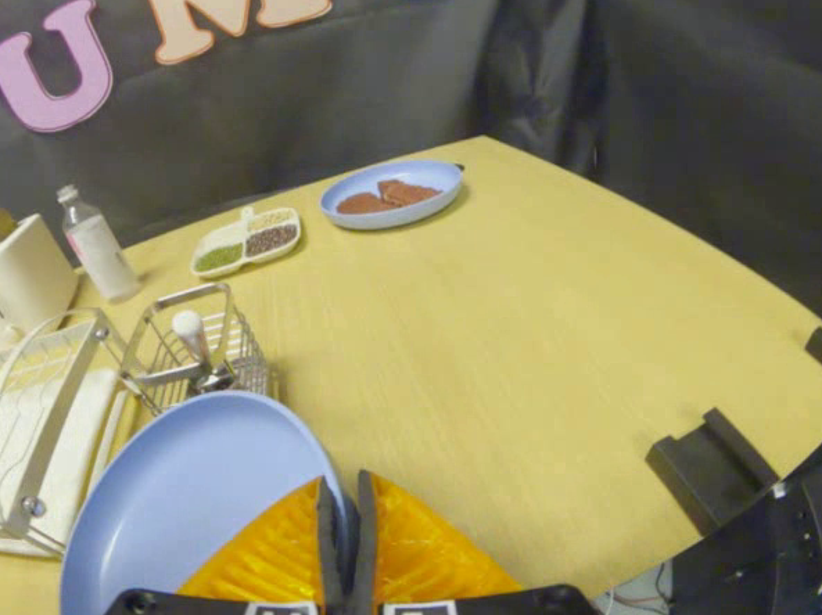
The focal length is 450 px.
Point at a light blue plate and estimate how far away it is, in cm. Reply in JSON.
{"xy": [420, 172], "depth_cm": 63.7}
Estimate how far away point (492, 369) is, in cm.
32.9
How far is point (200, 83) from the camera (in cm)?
73.1
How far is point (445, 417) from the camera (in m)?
0.304
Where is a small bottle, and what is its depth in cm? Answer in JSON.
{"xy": [88, 227], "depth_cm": 51.5}
